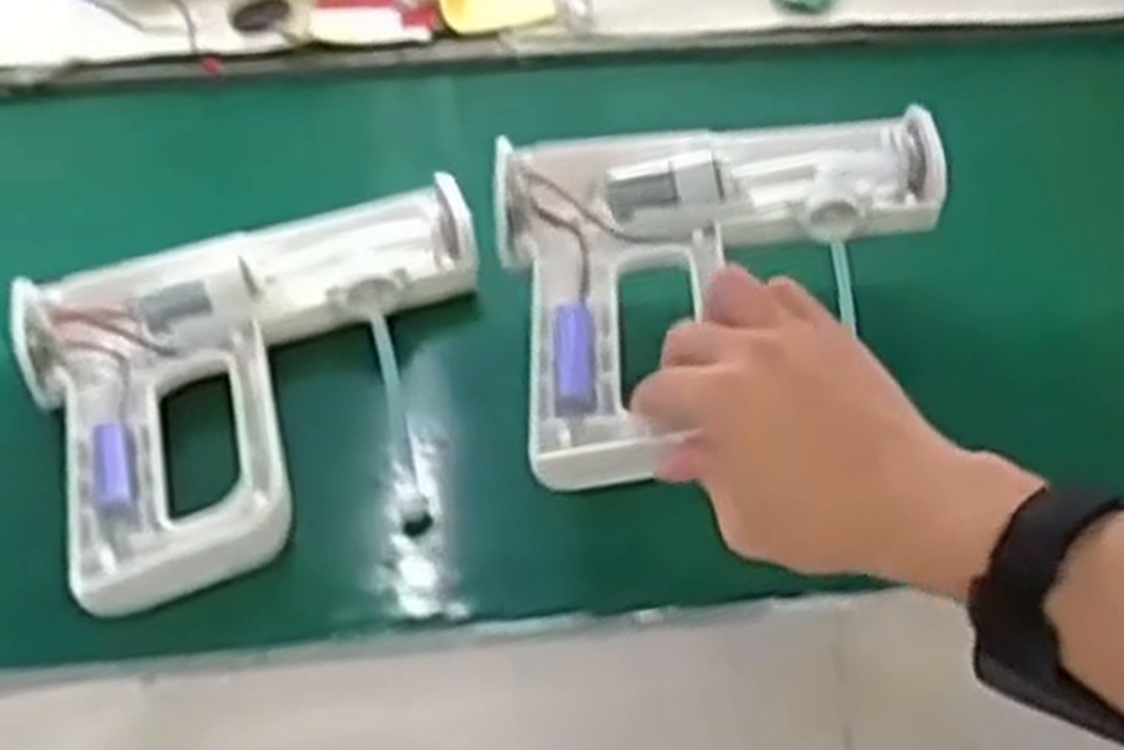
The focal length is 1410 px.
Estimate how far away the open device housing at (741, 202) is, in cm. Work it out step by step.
Edges: (492, 202), (947, 200)
Physical size ≈ 20.7 cm
Size in pixels = sqrt((947 - 492)^2 + (202 - 200)^2) = 455 px
Depth = focal length * physical size / size in pixels = 1410 * 20.7 / 455 = 64.1 cm
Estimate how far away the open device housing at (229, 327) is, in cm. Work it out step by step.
Edges: (19, 373), (479, 261)
Physical size ≈ 22.5 cm
Size in pixels = sqrt((479 - 19)^2 + (373 - 261)^2) = 473 px
Depth = focal length * physical size / size in pixels = 1410 * 22.5 / 473 = 67.1 cm
